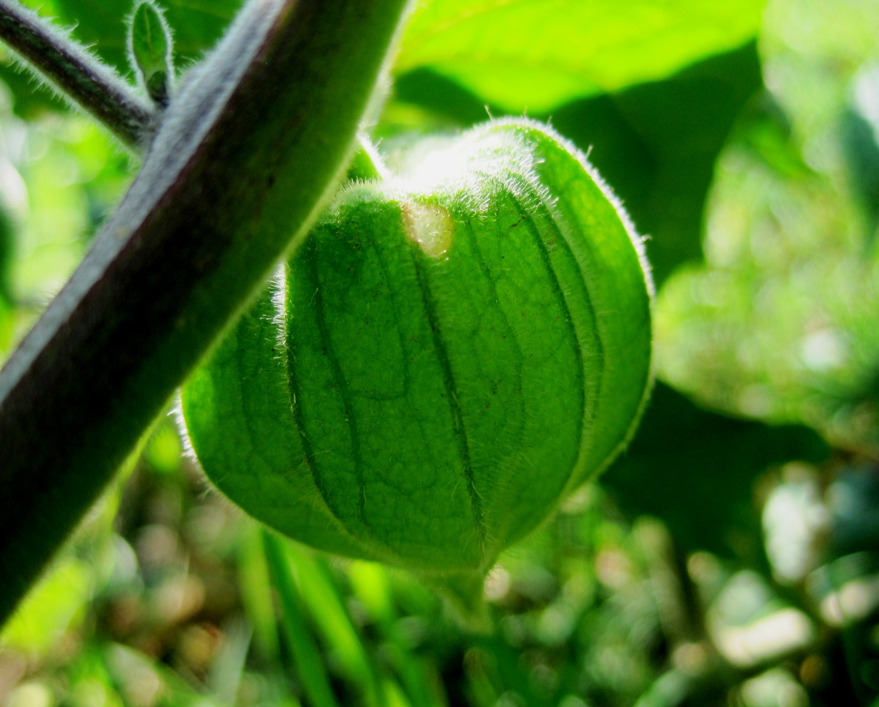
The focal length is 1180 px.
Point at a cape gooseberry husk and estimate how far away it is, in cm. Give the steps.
Pixel: (436, 360)
Opposite edges: (260, 519), (612, 199)
Size in the image = √((612 − 260)² + (519 − 199)²) = 476 px
Physical size ≈ 3.2 cm
Distance = focal length × physical size ÷ size in the image = 1180 × 3.2 ÷ 476 = 7.9 cm
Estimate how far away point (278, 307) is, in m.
0.078
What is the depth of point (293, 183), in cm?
6.0
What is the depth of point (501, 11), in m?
0.114
